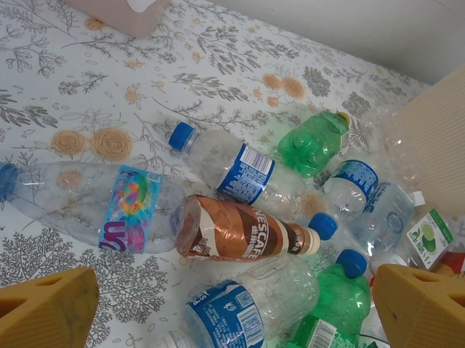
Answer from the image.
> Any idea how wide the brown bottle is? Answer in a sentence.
That'd be about 5.0 cm.
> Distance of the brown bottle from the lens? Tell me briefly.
Around 25.9 cm.
